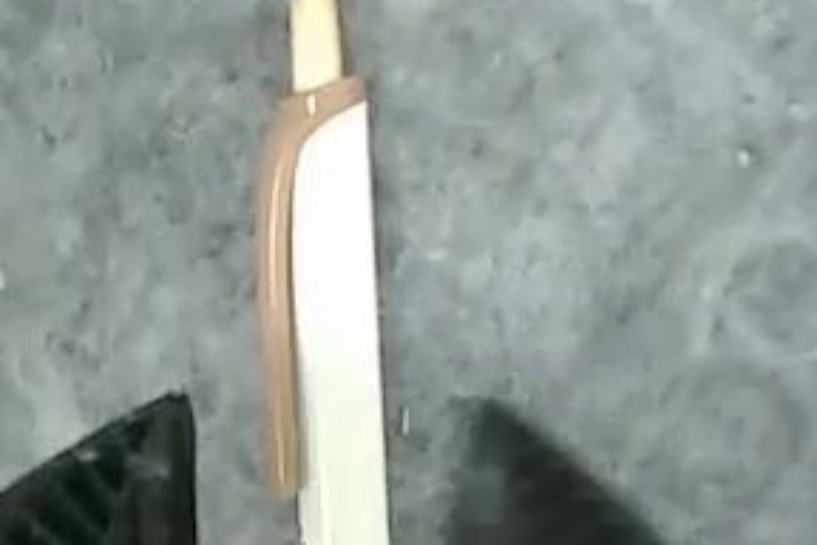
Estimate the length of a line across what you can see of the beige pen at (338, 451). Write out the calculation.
Real size ≈ 1.4 cm
Endpoints: (267, 455), (383, 449)
Size in pixels = √((383 - 267)² + (455 - 449)²) = 116 px
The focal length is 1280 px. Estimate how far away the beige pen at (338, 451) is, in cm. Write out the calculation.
Depth = focal length · real size / size in pixels = 1280 · 1.4 / 116 = 15.4 cm
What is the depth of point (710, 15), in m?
0.157
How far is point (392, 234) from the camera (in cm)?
15.7
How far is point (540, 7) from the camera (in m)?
0.155
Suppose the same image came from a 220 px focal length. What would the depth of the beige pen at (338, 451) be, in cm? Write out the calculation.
Depth = focal length · real size / size in pixels = 220 · 1.4 / 116 = 2.7 cm
